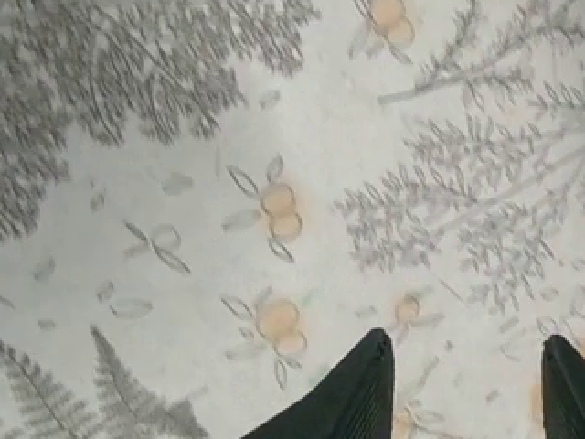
<question>Distance of the point at [273, 247] from the lens? Answer in inches. Return JSON.</question>
<answer>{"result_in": 9.1}</answer>
<question>Does the gap between the lens and the point at [150, 141] exceed 4.2 inches? Return JSON.</question>
<answer>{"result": true}</answer>
<question>Guess how far the point at [203, 264] is from the lens. Answer in inches. Return JSON.</question>
<answer>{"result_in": 8.9}</answer>
<question>How far apart, point to point, are the point at [419, 220] and the point at [337, 233]? Answer in inches. Return JSON.</question>
<answer>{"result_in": 1.1}</answer>
<question>How far from the camera would you say the point at [337, 233] is? Answer in inches. Return JSON.</question>
<answer>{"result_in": 9.3}</answer>
<question>Could you estimate how far the point at [518, 251] is from the camera? Answer in inches. Return JSON.</question>
<answer>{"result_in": 10.3}</answer>
<question>Are the camera and the point at [127, 180] separated by more than 10 inches? Return JSON.</question>
<answer>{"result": false}</answer>
